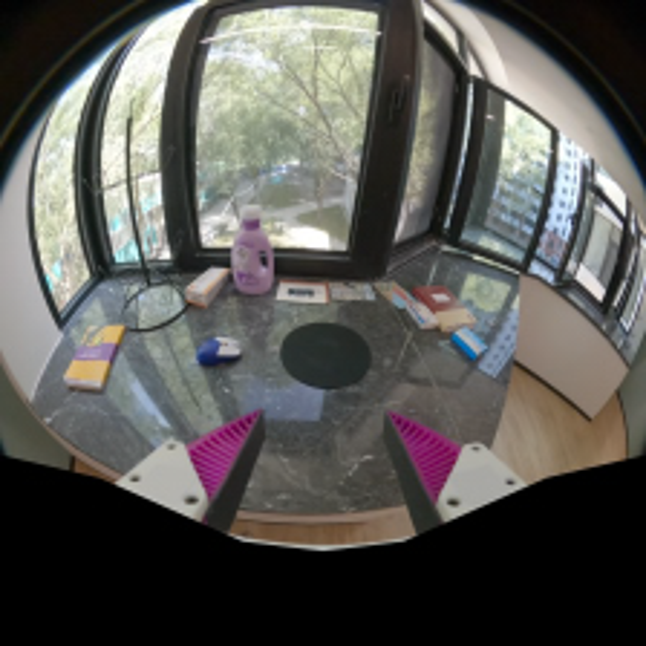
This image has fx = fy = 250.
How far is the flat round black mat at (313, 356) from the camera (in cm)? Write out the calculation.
Real span ~ 21.8 cm
Endpoints: (281, 356), (370, 356)
Apparent span = 370 - 281 = 89 px
Distance = focal length * real span / apparent span = 250 * 21.8 / 89 = 61.2 cm
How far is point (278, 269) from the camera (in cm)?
84.1
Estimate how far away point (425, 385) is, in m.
0.56
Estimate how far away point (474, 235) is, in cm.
121.8
